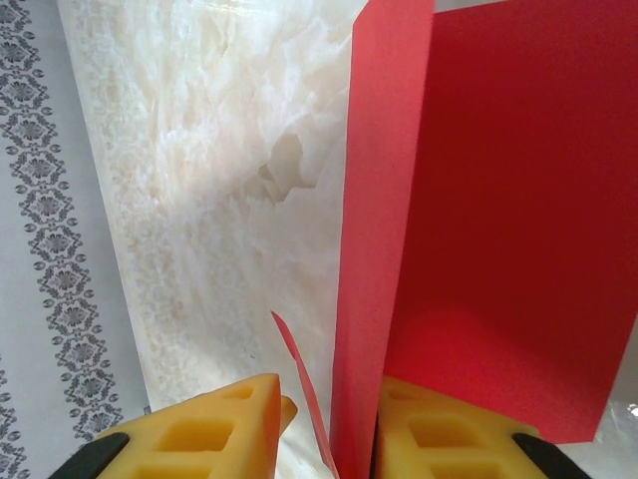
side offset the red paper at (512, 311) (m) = 0.05 right
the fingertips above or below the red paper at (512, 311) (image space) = below
